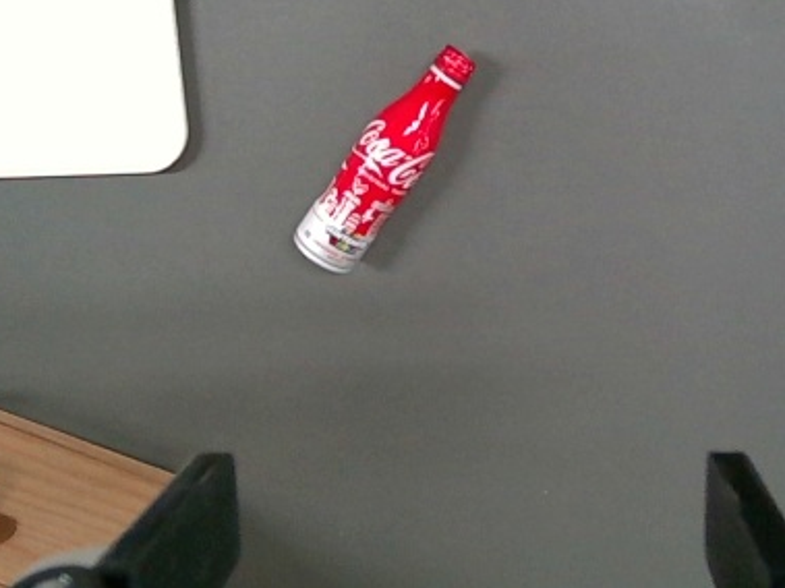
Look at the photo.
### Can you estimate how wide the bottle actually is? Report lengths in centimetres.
Roughly 5.1cm

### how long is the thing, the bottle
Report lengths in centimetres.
Roughly 19.1cm

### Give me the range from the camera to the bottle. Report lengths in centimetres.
Roughly 57.3cm

